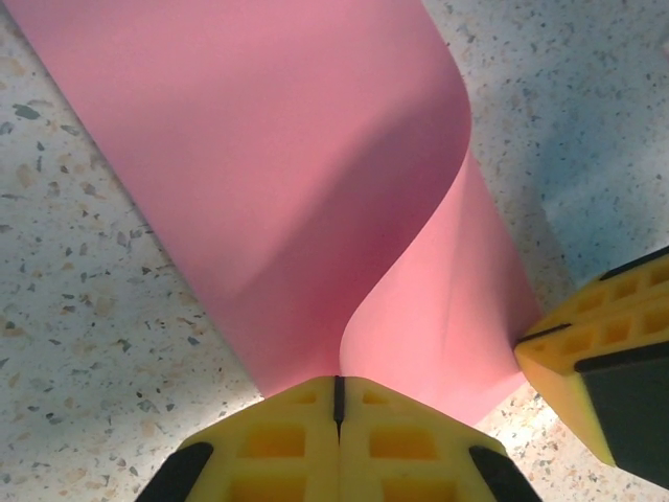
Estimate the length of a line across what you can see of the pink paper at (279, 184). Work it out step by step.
True size: about 10.6 cm
Edge pixels: (172, 255), (456, 68)
Apparent size = sqrt((456 - 172)^2 + (255 - 68)^2) = 340 px
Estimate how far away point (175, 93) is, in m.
0.105
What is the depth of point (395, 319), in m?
0.131
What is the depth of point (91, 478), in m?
0.106
